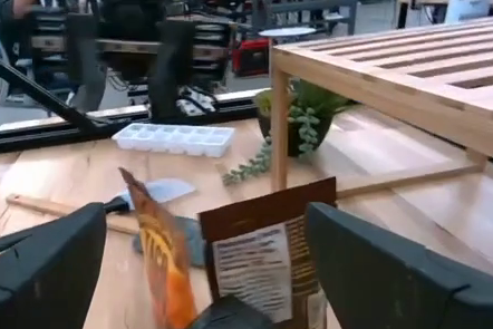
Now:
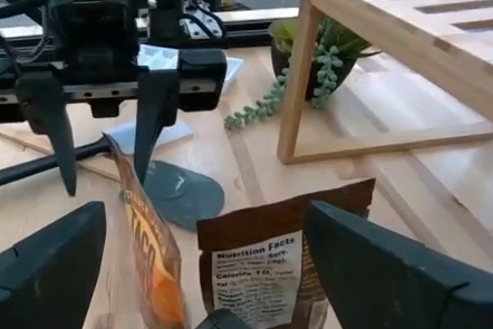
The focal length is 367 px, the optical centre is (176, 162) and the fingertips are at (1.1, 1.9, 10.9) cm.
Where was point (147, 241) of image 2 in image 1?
[160, 252]
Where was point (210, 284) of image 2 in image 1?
[215, 279]
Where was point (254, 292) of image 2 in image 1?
[254, 285]
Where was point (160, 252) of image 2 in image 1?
[171, 255]
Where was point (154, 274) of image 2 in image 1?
[168, 280]
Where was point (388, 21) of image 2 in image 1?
[346, 74]
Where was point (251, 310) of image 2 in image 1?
[254, 303]
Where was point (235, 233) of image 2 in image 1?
[231, 223]
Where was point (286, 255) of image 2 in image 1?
[275, 245]
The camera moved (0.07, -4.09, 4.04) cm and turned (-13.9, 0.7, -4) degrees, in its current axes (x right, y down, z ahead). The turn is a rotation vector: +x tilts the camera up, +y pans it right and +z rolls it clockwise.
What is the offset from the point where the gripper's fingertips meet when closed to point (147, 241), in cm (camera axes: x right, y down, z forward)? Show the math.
Same point in image 1: (160, 252)
Lens distortion: small
Without the rotation = (160, 252) rotated by (13.9, -0.7, 4) degrees = (153, 160)
Parallax in y = 160 - 241 = -81 px
Pixels from centre = 160 - 162 = -2 px
Depth = (focal length * move down - pixels from centre * move ahead) / parallax = (367 * (-4.09) - (-2) * 4.04) / (-81) = (-1501.03 - (-8.08)) / (-81) = -1492.95 / (-81) = 18.4 cm
Right of the camera = (x - centre x) * depth / focal length = (147 - 176) * 18.4 / 367 = -1.5 cm
Down from the camera = (y - centre y) * depth / focal length = (241 - 162) * 18.4 / 367 = 4.0 cm
From the fingertips = (right, down, depth) - fingertips = (-1.5, 4.0, 18.4) - (1.1, 1.9, 10.9) = (-2.6, 2.1, 7.5) cm
Between the fingers? no
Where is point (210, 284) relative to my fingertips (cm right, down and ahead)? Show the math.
Same point in image 1: (215, 279)
Lens distortion: small
Without the rotation = (215, 279) rotated by (13.9, -0.7, 4) degrees = (204, 188)
Parallax in y = 188 - 284 = -96 px
Pixels from centre = 188 - 162 = 26 px
Depth = (focal length * move down - pixels from centre * move ahead) / parallax = (367 * (-4.09) - 26 * 4.04) / (-96) = (-1501.03 - 105.04) / (-96) = -1606.07 / (-96) = 16.7 cm
Right of the camera = (x - centre x) * depth / focal length = (210 - 176) * 16.7 / 367 = 1.5 cm
Down from the camera = (y - centre y) * depth / focal length = (284 - 162) * 16.7 / 367 = 5.6 cm
From the fingertips = (right, down, depth) - fingertips = (1.5, 5.6, 16.7) - (1.1, 1.9, 10.9) = (0.4, 3.7, 5.8) cm
Between the fingers? no
